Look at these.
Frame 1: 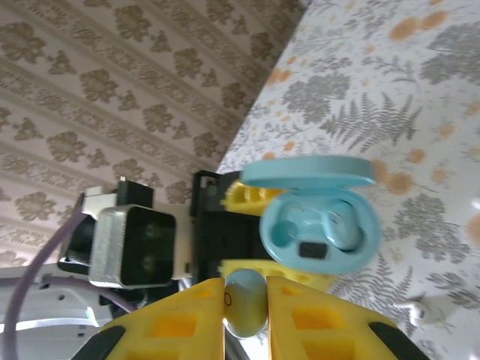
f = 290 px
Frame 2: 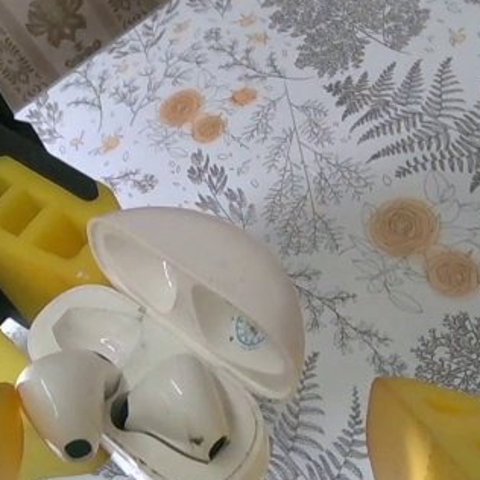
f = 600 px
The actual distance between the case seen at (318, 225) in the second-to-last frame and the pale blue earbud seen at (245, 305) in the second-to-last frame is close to 2.6 in.
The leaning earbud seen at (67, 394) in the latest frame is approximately 0.6 in in width.
